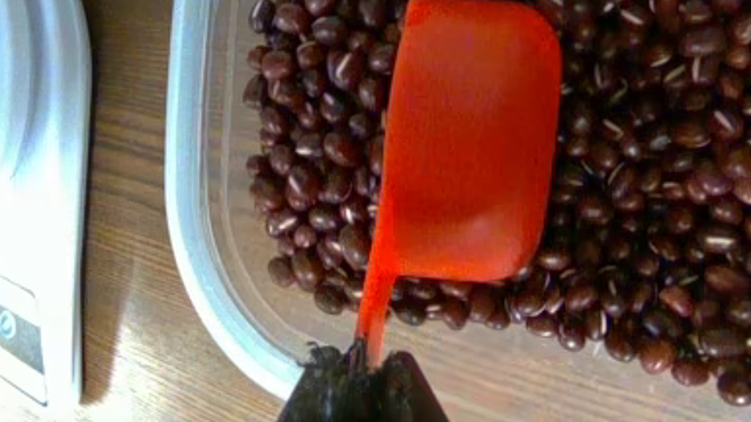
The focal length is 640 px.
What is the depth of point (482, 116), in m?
0.106
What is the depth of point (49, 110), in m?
0.247
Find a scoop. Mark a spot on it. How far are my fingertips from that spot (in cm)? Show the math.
Where the fingertips would meet: at (372, 382), depth: about 9.5 cm
Scoop: at (478, 79), depth: about 10.7 cm
Ahead = object depth - fingertip depth = 10.7 - 9.5 = 1.2 cm
Right of the fingertips: about 1.8 cm
Down from the fingertips: about -4.7 cm
Total distance = sqrt(ahead^2 + right^2 + down^2) = sqrt(1.2^2 + 1.8^2 + (-4.7)^2) = 5.2 cm
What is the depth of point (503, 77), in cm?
10.7
